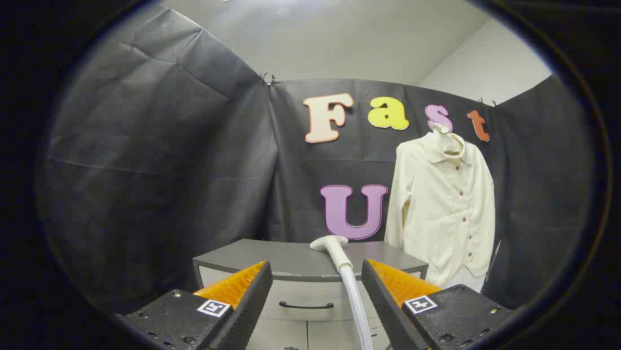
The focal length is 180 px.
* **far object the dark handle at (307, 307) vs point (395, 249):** Point (395, 249).
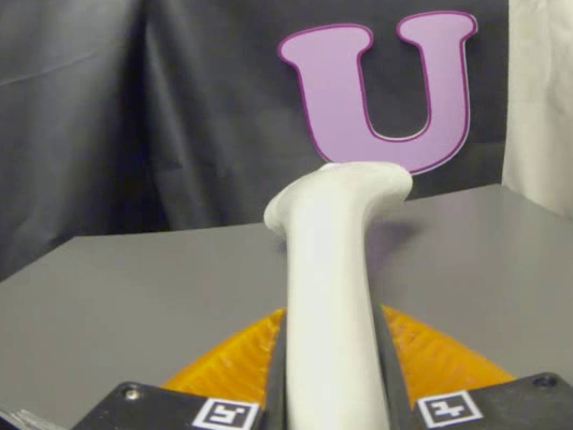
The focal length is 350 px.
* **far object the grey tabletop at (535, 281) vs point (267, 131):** Point (267, 131).
